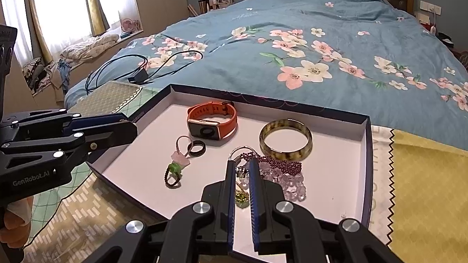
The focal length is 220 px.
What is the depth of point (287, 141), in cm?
24.8
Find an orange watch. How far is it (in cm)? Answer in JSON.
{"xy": [209, 130], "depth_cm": 25.5}
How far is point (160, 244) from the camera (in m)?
0.06
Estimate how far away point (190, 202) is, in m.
0.20
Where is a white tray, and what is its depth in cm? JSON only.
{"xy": [337, 170], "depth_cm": 20.5}
